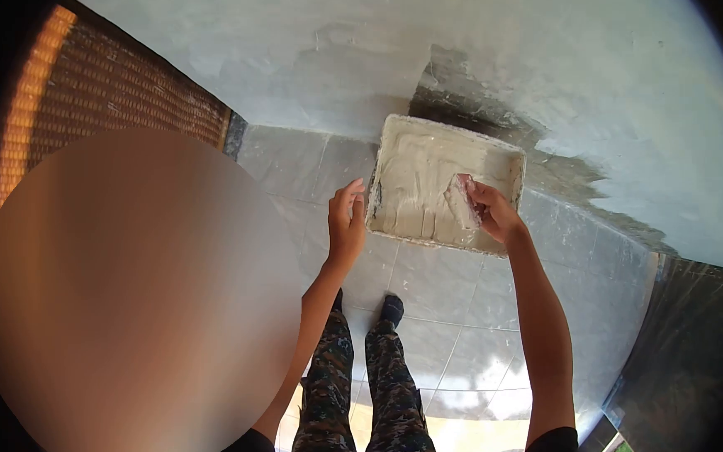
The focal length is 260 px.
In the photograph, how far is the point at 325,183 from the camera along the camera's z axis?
1055 millimetres

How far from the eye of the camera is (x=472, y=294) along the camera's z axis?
3.507 ft

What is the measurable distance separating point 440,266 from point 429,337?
0.34 meters

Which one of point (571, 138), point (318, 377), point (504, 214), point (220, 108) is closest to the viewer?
point (504, 214)

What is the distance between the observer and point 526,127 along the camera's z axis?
0.50m

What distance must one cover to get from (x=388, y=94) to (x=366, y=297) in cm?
82.9

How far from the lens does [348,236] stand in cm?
40.4

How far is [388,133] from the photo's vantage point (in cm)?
57.1

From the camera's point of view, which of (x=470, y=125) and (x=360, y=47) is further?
(x=470, y=125)

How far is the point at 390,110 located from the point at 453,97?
22.7 centimetres

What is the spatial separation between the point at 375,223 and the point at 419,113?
1.088 ft

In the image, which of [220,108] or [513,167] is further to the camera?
[220,108]

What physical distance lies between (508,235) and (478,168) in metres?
0.27

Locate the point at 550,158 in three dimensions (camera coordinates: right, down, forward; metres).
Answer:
(0.563, -0.207, 0.588)

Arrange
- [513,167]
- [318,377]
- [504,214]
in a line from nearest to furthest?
[504,214]
[513,167]
[318,377]

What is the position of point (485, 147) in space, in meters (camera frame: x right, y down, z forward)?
(0.309, -0.200, 0.561)

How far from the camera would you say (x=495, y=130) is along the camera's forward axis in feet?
1.93

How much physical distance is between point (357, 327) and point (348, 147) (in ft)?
2.66

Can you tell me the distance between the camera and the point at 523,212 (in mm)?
1050

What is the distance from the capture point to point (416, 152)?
563mm

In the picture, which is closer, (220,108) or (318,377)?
(318,377)

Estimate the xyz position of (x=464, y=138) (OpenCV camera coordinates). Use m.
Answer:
(0.254, -0.222, 0.574)

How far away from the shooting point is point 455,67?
1.247 ft
